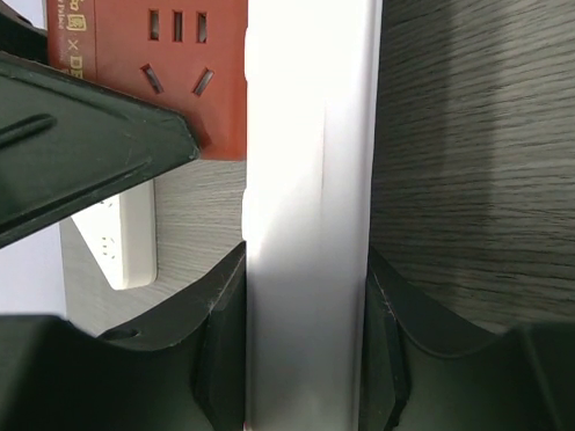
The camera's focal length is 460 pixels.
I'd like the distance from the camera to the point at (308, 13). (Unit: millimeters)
99 millimeters or so.

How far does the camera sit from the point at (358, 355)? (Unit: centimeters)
Depth: 11.1 centimeters.

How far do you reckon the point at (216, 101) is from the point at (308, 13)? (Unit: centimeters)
Looks like 3.6 centimeters.

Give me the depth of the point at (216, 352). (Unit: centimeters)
8.2 centimeters.

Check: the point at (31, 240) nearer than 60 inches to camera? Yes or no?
Yes

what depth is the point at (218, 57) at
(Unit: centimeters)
Its depth is about 11.9 centimeters.

